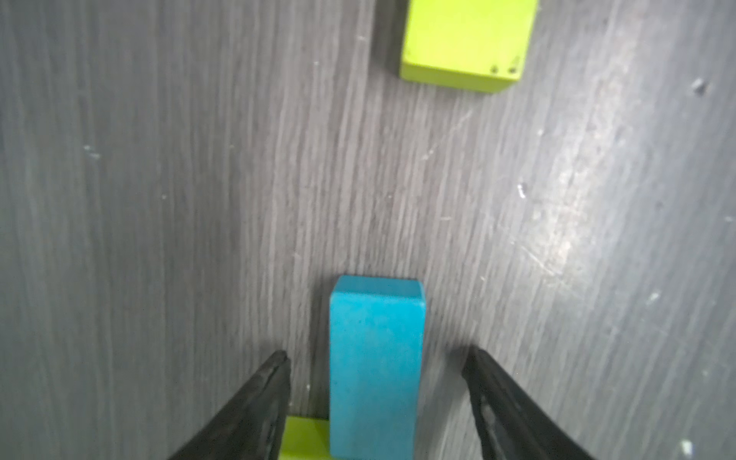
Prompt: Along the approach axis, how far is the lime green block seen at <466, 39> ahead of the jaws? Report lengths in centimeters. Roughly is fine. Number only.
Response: 1

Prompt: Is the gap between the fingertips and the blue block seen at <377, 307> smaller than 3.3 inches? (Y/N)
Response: Y.

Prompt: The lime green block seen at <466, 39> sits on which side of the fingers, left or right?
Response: right

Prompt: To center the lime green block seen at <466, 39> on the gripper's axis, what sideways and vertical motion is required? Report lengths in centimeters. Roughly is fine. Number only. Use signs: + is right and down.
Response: [2, -10]

